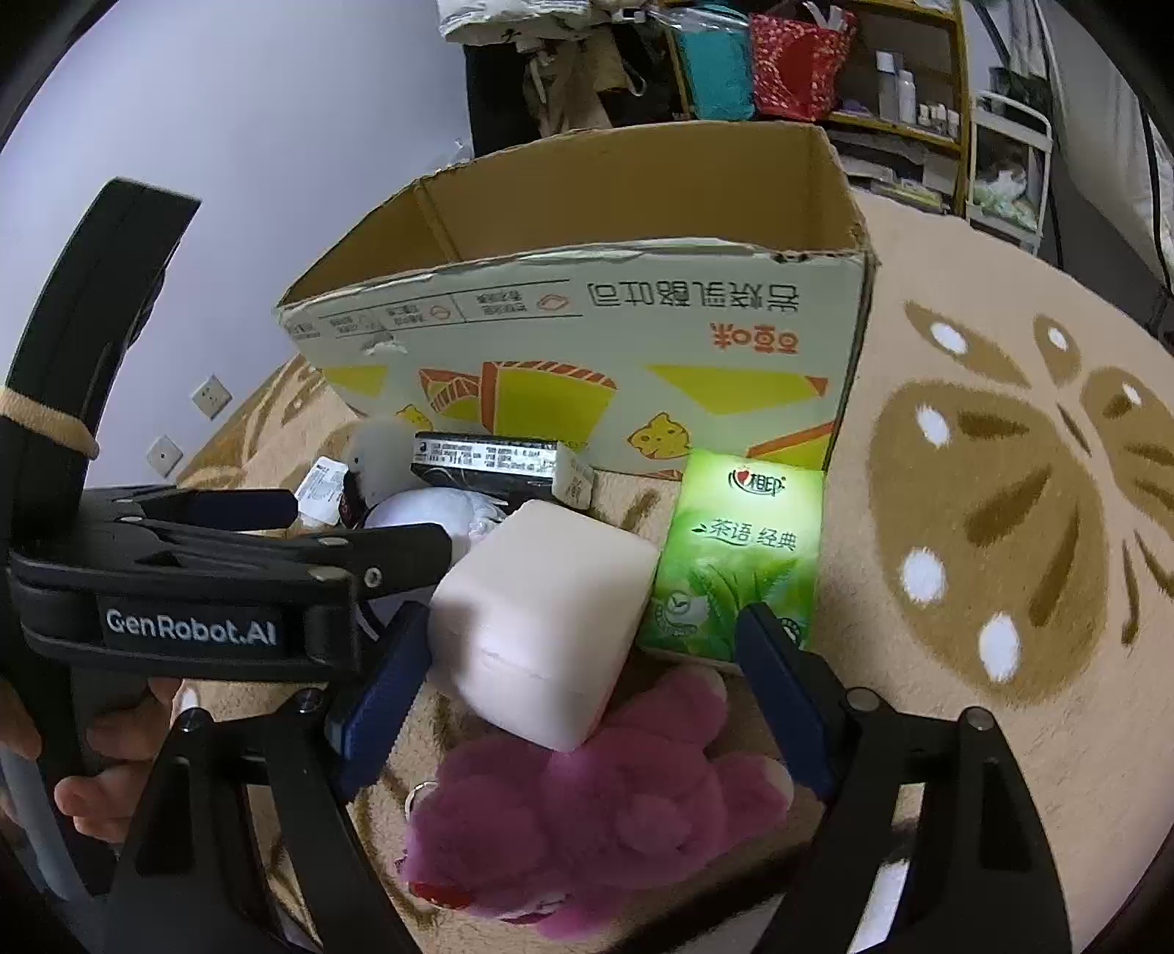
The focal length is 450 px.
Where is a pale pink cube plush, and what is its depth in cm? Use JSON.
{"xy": [543, 616], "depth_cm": 10.4}
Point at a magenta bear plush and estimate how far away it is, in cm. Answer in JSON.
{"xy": [602, 807], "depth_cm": 9.4}
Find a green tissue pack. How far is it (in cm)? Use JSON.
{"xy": [734, 557], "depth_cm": 13.5}
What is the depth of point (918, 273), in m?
0.233
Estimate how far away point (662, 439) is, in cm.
16.8
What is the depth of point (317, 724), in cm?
6.3
